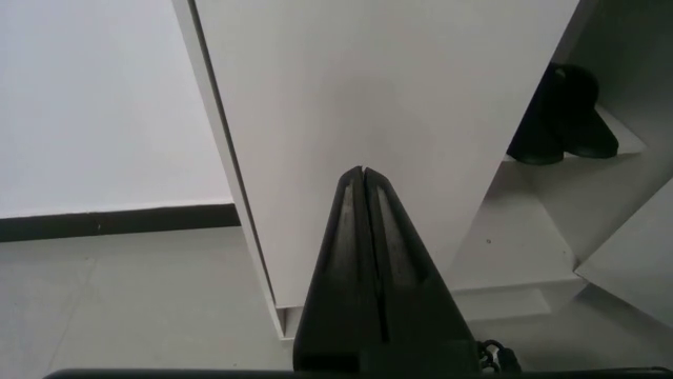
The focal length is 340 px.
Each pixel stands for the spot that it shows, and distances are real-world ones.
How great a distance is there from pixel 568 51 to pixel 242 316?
2.362 feet

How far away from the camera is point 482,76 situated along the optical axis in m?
0.254

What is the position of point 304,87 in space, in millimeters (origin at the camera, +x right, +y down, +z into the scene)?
(-21, -74, 242)

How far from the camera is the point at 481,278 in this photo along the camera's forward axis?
0.549 metres

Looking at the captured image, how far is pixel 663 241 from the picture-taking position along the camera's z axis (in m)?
0.430

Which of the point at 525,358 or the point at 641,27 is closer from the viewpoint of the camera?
the point at 641,27

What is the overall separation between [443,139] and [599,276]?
1.367 ft

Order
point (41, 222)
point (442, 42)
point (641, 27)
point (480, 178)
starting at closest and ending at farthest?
point (442, 42) < point (480, 178) < point (641, 27) < point (41, 222)

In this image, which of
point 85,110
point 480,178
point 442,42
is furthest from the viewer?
point 85,110

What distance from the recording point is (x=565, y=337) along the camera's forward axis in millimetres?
631

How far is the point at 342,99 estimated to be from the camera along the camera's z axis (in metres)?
0.252

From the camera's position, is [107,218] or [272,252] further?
[107,218]

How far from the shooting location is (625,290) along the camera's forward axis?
0.502m

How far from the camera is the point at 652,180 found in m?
0.427

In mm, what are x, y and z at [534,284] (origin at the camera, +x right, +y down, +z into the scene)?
(324, 147, 552)

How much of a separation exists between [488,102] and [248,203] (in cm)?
22.4

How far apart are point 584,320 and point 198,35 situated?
0.788 m

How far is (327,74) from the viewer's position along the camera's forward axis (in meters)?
0.237

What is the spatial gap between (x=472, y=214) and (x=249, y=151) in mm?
252

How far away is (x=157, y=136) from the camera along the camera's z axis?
1.952 feet

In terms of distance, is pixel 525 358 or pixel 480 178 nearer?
pixel 480 178

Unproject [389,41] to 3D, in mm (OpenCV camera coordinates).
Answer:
(36, -99, 225)

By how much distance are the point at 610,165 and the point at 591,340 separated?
348 millimetres
